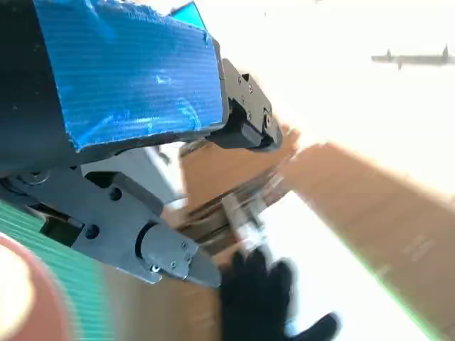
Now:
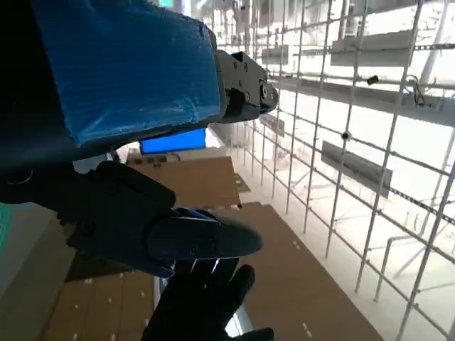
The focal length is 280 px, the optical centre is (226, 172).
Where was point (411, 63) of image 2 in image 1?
out of view
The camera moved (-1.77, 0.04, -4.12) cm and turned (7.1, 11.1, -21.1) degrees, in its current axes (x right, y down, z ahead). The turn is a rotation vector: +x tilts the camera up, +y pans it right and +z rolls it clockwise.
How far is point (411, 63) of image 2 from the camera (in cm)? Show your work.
Match in image 1: out of view, so can't triangulate
Depth ≈ 216.9 cm
